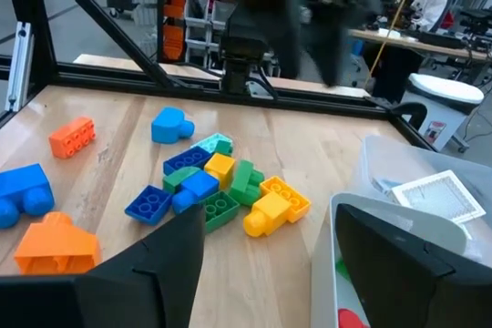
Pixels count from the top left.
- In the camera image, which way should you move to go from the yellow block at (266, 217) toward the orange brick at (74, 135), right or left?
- Left
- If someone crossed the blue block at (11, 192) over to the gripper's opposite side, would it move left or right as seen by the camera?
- Right
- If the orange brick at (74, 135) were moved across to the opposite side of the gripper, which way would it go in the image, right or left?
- Right
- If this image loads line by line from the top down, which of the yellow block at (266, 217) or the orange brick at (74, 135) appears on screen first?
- The orange brick
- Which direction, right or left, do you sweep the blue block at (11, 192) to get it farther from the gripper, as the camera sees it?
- Left
